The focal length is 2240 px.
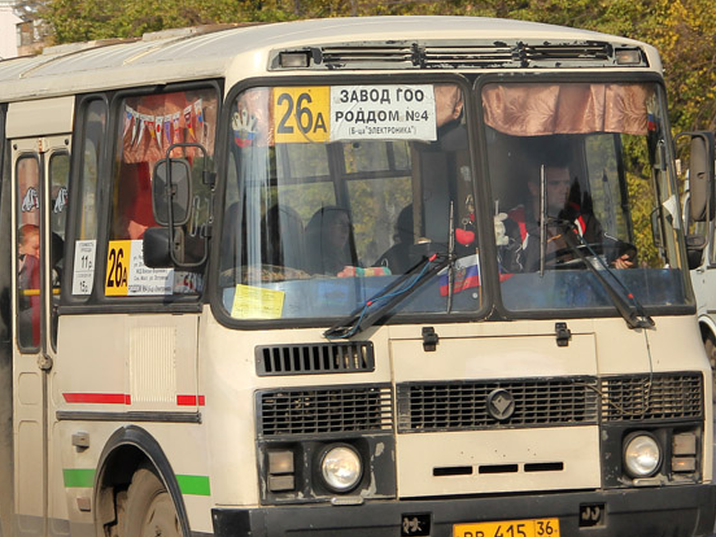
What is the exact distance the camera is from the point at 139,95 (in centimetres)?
991

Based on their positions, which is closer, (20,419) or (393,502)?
(393,502)

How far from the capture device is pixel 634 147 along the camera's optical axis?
9.75 metres

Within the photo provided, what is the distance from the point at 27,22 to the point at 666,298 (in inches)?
2141

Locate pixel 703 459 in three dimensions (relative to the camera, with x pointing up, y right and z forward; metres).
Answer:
(-0.80, 1.45, 9.49)

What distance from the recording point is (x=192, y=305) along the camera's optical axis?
915cm

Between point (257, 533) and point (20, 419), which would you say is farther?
point (20, 419)

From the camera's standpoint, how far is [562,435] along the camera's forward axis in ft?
30.2

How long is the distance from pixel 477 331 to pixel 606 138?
3.76 ft

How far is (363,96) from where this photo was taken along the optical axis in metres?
9.27

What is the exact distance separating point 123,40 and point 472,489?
3.38 metres

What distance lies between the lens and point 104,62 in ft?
34.1

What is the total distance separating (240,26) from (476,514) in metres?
2.71

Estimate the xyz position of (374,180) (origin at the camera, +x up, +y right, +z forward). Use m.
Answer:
(0.36, 0.07, 9.14)

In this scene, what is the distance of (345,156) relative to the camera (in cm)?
915

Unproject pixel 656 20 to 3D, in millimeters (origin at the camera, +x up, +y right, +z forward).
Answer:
(4059, 4885, 36635)

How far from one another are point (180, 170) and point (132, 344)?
3.23ft

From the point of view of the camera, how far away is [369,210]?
913 centimetres

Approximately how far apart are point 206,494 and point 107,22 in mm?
44441

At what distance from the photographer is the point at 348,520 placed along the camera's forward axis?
8.84 m
